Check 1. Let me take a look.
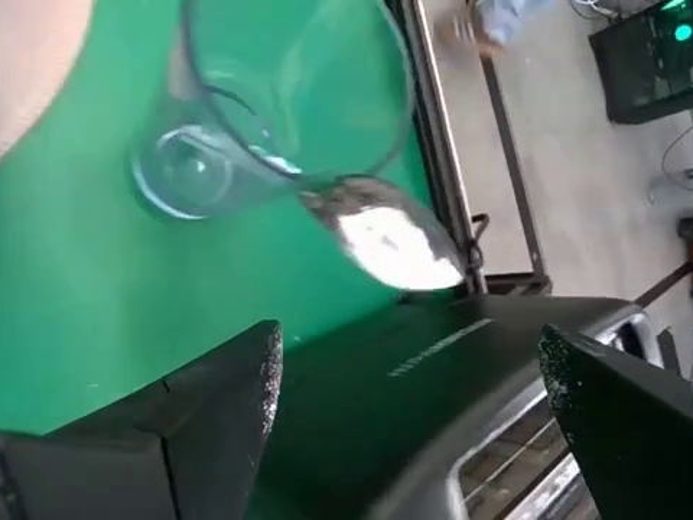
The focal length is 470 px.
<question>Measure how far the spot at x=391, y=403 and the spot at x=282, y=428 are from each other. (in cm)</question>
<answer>5.0 cm.</answer>
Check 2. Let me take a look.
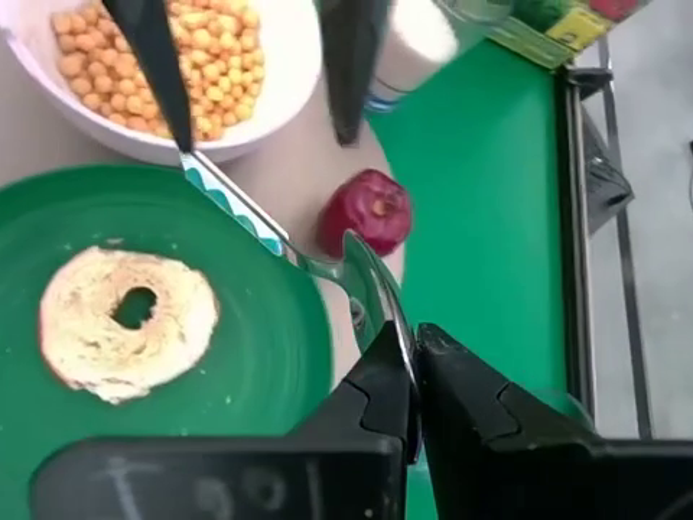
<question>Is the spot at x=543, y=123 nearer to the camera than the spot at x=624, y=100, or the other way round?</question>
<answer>The spot at x=543, y=123.</answer>
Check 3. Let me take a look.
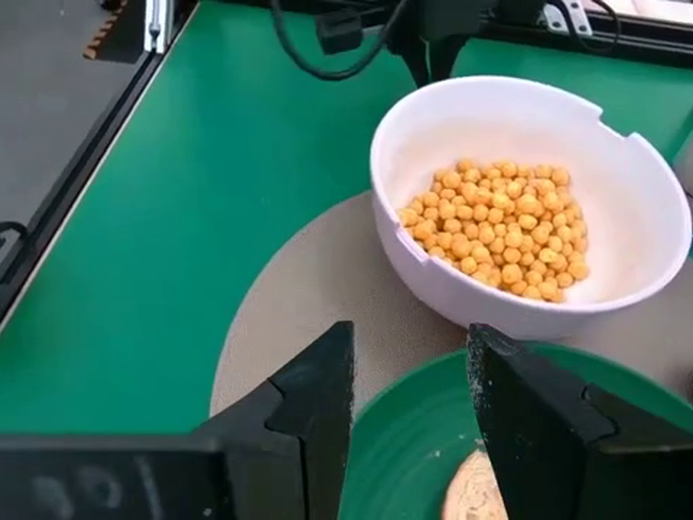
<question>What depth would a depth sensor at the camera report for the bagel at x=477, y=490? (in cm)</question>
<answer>22.5 cm.</answer>
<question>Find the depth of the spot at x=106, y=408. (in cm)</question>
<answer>26.8 cm.</answer>
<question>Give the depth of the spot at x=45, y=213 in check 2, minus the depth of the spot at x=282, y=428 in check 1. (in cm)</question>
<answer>9.4 cm.</answer>
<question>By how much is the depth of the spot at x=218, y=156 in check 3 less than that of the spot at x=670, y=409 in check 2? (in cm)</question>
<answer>139.4 cm.</answer>
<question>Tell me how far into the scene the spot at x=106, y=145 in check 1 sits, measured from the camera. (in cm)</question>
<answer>25.9 cm.</answer>
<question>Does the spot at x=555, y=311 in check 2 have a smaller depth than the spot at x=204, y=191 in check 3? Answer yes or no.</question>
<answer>No.</answer>
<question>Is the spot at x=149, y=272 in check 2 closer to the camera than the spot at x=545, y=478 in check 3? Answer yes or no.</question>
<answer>No.</answer>
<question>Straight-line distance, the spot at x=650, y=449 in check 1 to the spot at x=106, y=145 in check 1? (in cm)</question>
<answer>27.5 cm.</answer>
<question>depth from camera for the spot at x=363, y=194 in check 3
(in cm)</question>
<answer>37.5 cm.</answer>
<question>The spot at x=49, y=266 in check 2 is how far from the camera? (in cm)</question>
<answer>30.4 cm.</answer>
